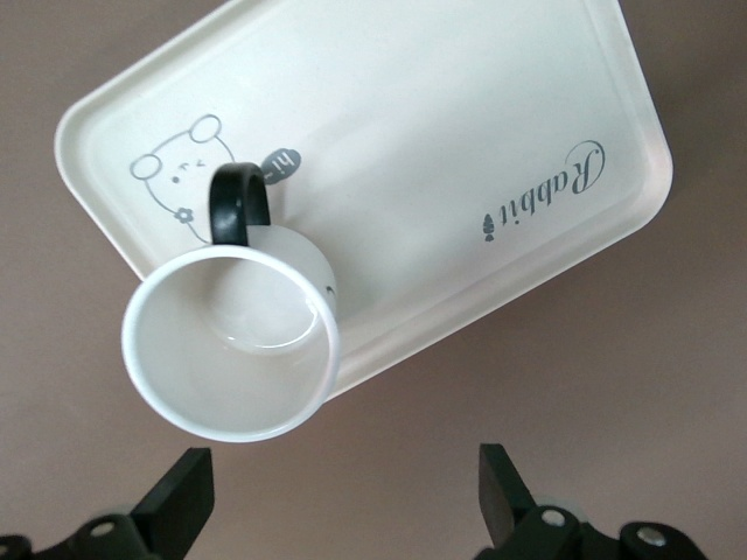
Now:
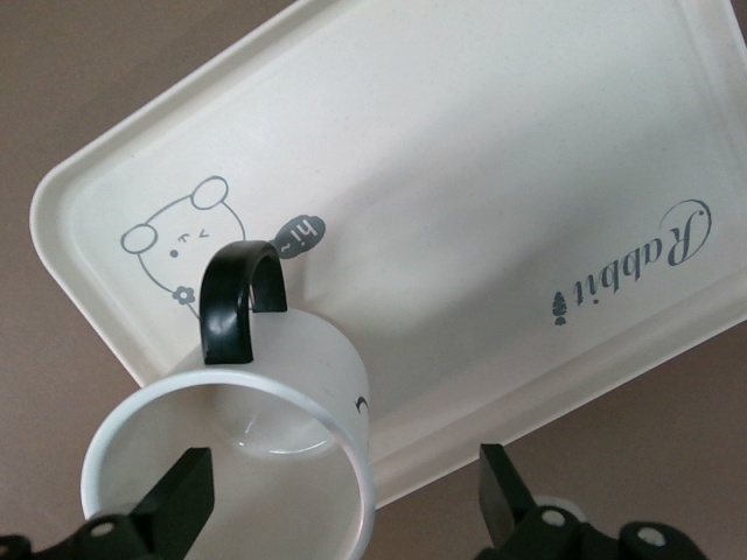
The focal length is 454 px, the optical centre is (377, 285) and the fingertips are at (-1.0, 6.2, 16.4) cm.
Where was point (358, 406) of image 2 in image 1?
[327, 291]
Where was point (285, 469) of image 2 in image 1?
[269, 358]
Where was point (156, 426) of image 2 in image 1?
[169, 309]
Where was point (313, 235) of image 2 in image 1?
[291, 165]
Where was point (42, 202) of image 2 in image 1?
[65, 133]
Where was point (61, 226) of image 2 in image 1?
[80, 154]
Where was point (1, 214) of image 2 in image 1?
[25, 144]
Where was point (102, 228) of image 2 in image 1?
[114, 157]
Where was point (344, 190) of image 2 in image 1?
[316, 128]
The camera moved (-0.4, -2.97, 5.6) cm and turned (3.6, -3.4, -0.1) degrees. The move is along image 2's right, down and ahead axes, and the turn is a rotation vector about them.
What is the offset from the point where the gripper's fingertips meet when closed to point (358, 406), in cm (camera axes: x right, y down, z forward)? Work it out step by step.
In image 1: (327, 291)
Lens distortion: small
With the camera's turn undone = (327, 291) rotated by (-3.6, 3.4, 0.1) degrees = (354, 319)
Disparity in y = 319 - 406 = -87 px
Pixels from centre = 319 - 285 = 34 px
Depth = (focal length * move down - pixels from centre * move ahead) / disparity = (454 * (-2.97) - 34 * 5.6) / (-87) = (-1348.38 - 190.4) / (-87) = -1538.78 / (-87) = 17.7 cm
Right of the camera = (x - centre x) * depth / focal length = (358 - 377) * 17.7 / 454 = -0.7 cm
Down from the camera = (y - centre y) * depth / focal length = (406 - 285) * 17.7 / 454 = 4.7 cm
From the fingertips = (right, down, depth) - fingertips = (-0.7, 4.7, 17.7) - (-1.0, 6.2, 16.4) = (0.3, -1.5, 1.3) cm
Would the fingertips close on that exact spot? maybe
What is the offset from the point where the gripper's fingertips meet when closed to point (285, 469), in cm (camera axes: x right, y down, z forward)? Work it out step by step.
In image 1: (269, 358)
Lens distortion: small
With the camera's turn undone = (269, 358) rotated by (-3.6, 3.4, 0.1) degrees = (296, 386)
Disparity in y = 386 - 469 = -83 px
Pixels from centre = 386 - 285 = 101 px
Depth = (focal length * move down - pixels from centre * move ahead) / disparity = (454 * (-2.97) - 101 * 5.6) / (-83) = (-1348.38 - 565.6) / (-83) = -1913.98 / (-83) = 23.1 cm
Right of the camera = (x - centre x) * depth / focal length = (285 - 377) * 23.1 / 454 = -4.7 cm
Down from the camera = (y - centre y) * depth / focal length = (469 - 285) * 23.1 / 454 = 9.4 cm
From the fingertips = (right, down, depth) - fingertips = (-4.7, 9.4, 23.1) - (-1.0, 6.2, 16.4) = (-3.7, 3.2, 6.7) cm
Would the fingertips close on that exact spot? no
